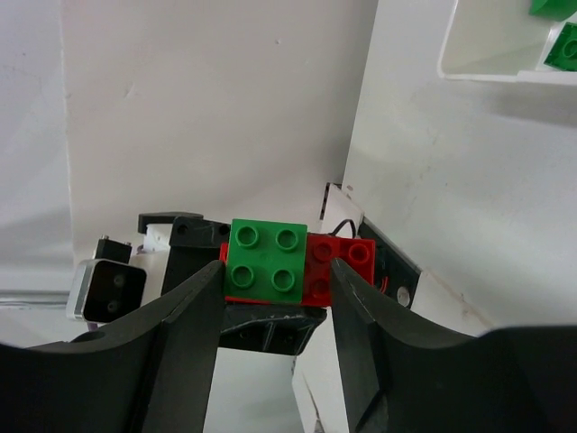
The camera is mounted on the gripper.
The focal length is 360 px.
The estimated depth of the green lego at pixel (267, 252) from the camera is 6 inches.
